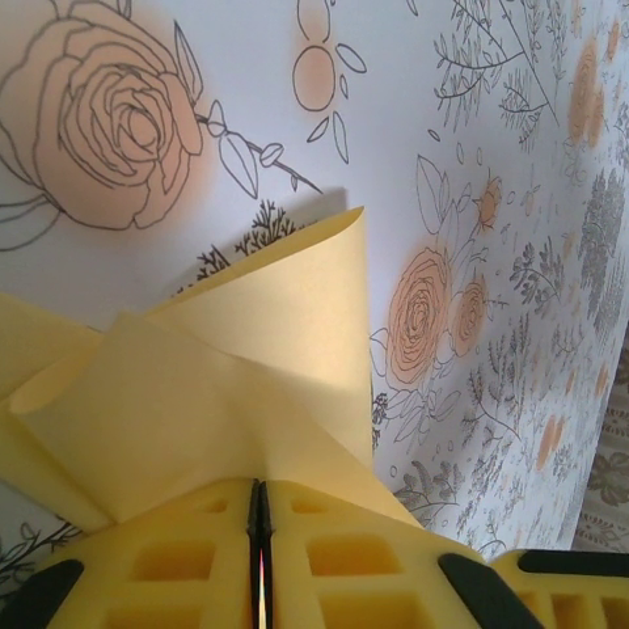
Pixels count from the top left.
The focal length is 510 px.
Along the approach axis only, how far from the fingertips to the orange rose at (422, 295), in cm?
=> 6.2 centimetres
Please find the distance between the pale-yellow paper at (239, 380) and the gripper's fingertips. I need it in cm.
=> 2.6 centimetres
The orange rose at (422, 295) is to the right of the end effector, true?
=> Yes
